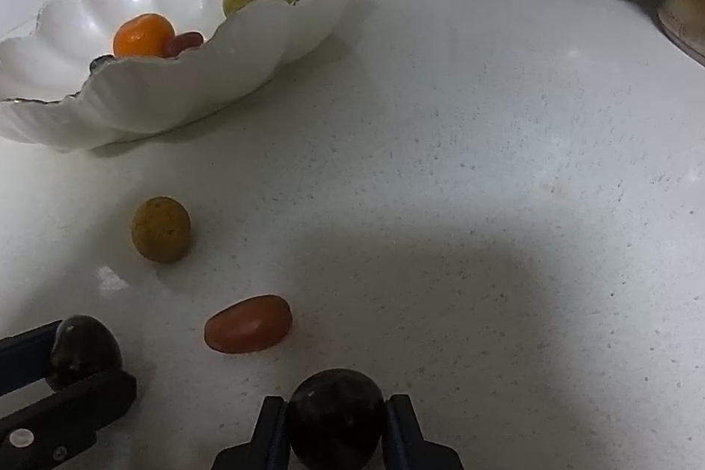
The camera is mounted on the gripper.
[request] In a y-up frame laid over the photo, is the y component of the offset vector from the small orange fruit @ column 144, row 33 toward the reddish oval fruit @ column 248, row 326 negative or positive?
[reply] negative
[request] Towing the small orange fruit @ column 144, row 33 and the reddish oval fruit @ column 248, row 326 away from the lens together, is the small orange fruit @ column 144, row 33 the trailing one?
[reply] no
[request] If the reddish oval fruit @ column 248, row 326 is ranked as more distant from the camera than the small orange fruit @ column 144, row 33, is that ranking correct or wrong?
[reply] wrong
[request] If each object's y is its pixel distance from the top edge of the image, which is nearer zero, the small orange fruit @ column 144, row 33 or the reddish oval fruit @ column 248, row 326?
[reply] the small orange fruit
